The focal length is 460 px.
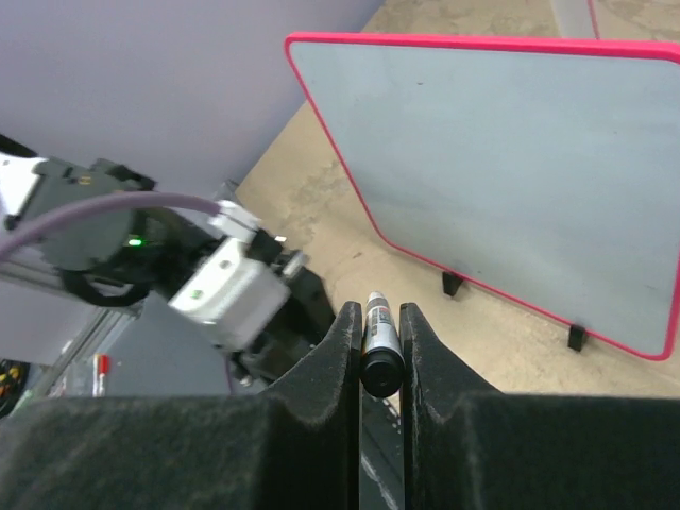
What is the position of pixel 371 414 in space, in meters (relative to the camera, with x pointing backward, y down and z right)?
(-0.538, 0.188, 0.038)

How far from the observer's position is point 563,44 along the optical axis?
227 mm

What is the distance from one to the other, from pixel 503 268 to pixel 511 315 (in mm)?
72

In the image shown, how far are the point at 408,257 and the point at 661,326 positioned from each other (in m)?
0.311

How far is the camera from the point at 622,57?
0.208 m

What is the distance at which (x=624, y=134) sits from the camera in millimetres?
236

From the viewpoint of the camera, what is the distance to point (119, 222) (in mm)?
259

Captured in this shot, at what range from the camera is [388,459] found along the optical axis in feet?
1.653

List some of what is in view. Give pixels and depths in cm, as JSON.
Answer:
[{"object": "black marker", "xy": [379, 329], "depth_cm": 12.2}]

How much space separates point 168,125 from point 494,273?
1.998 feet

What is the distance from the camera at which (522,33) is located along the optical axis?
0.604 meters

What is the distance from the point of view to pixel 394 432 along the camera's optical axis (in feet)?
1.676

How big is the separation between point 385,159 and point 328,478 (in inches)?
15.95

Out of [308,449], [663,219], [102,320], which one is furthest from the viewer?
[102,320]

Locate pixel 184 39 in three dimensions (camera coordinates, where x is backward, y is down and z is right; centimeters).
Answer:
(-73.9, -33.1, -23.8)

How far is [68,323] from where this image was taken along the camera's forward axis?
3.630 feet

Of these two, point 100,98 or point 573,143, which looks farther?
point 100,98

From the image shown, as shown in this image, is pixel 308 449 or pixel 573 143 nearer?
pixel 308 449
